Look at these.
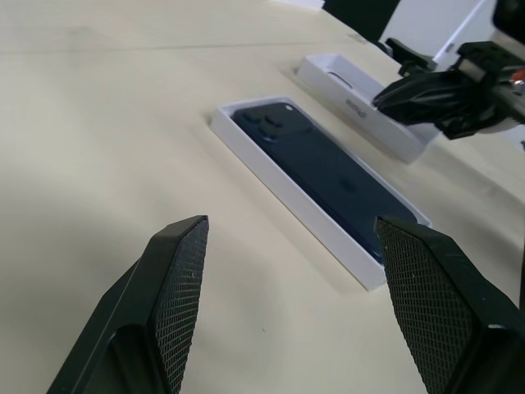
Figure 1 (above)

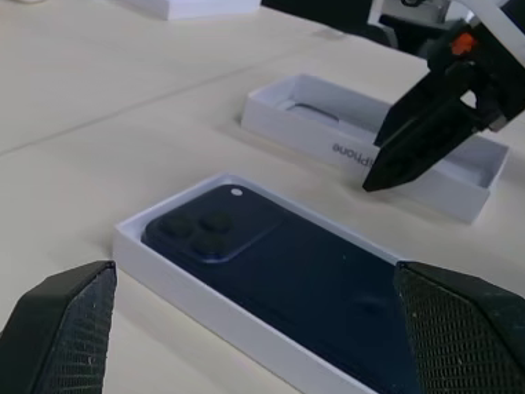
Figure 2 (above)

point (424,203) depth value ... 364 millimeters
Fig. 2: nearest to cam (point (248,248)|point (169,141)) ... point (248,248)
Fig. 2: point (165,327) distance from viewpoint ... 218 millimeters
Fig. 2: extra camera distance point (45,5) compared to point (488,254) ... 245 millimeters
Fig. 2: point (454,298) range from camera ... 83 millimeters
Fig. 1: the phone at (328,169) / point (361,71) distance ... 253 millimeters
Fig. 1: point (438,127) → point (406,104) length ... 52 millimeters
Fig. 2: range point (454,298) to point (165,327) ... 156 millimeters
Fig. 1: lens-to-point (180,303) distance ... 73 millimeters
